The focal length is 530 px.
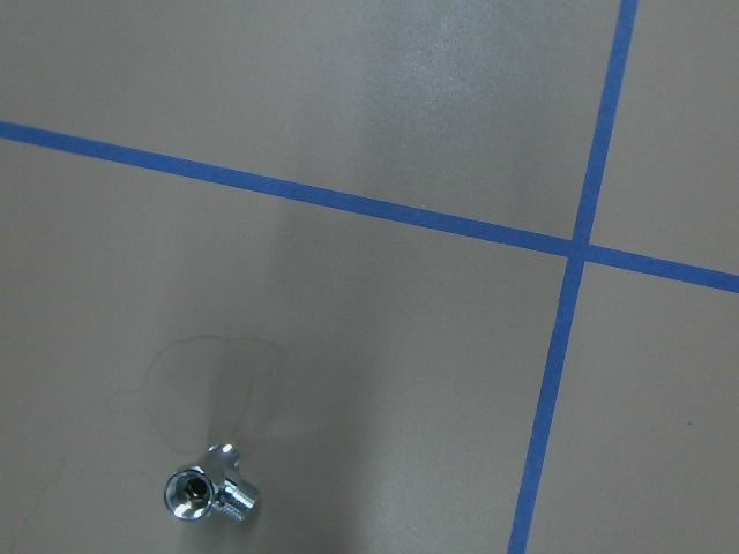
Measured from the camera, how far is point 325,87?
32.2 cm

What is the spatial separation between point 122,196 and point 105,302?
6.5 centimetres

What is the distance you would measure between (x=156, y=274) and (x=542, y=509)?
0.266 metres

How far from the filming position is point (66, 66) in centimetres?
32.4

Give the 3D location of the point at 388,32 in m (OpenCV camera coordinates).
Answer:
(0.011, -0.147, 0.322)

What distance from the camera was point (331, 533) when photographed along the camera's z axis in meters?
0.312

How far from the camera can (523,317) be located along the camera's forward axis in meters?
0.315

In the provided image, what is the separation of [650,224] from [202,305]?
27.0 cm

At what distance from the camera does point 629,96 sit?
319 mm

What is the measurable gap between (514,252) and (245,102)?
7.28 inches

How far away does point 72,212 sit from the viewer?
0.320 metres

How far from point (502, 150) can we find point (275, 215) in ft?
0.464

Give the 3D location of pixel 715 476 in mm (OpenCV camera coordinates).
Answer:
(202, 118, 310)

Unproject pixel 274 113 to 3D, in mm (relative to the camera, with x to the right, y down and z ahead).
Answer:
(-58, -98, 321)

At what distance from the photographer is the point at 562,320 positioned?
314mm

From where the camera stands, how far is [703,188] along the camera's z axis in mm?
316

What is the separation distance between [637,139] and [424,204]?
13.3 centimetres

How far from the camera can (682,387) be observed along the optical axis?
0.312 m
